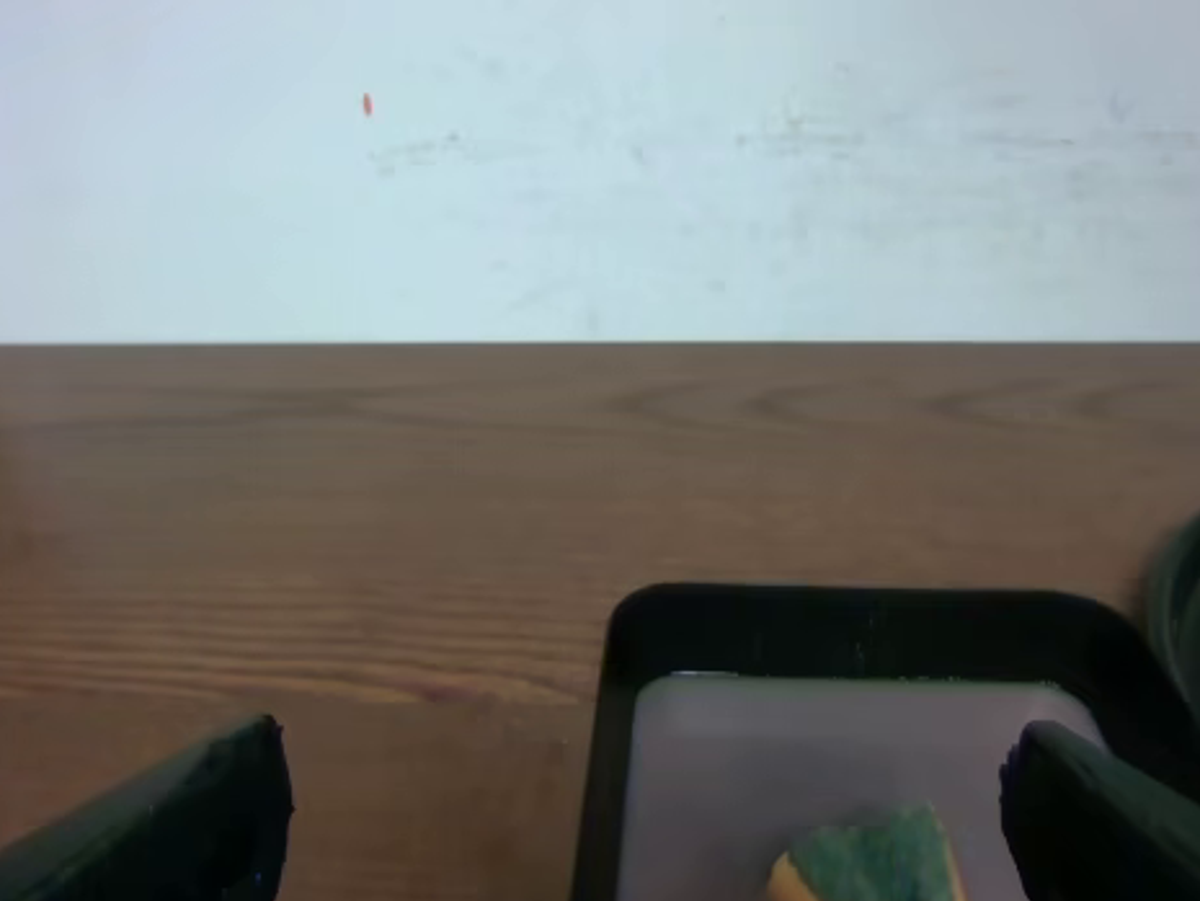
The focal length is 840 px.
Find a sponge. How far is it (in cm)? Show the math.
Location: (863, 876)
Edge pixels: (772, 867), (956, 867)
Apparent span = 956 − 772 = 184 px
Actual span ≈ 4.9 cm
Depth = focal length × actual span / apparent span = 840 × 4.9 / 184 = 22.4 cm
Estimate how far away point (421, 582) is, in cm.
38.1
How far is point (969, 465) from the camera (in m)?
0.463
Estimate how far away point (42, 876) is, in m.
0.060
